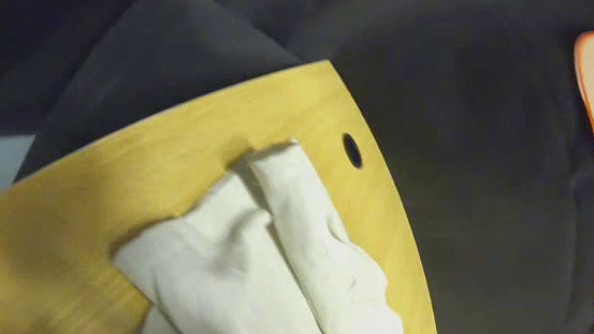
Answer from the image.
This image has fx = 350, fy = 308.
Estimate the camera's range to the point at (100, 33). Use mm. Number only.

446

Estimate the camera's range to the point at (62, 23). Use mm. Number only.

376

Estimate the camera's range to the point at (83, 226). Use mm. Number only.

158

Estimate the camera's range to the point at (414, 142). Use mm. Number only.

628

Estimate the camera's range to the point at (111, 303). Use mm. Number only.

151

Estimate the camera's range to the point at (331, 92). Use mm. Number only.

580

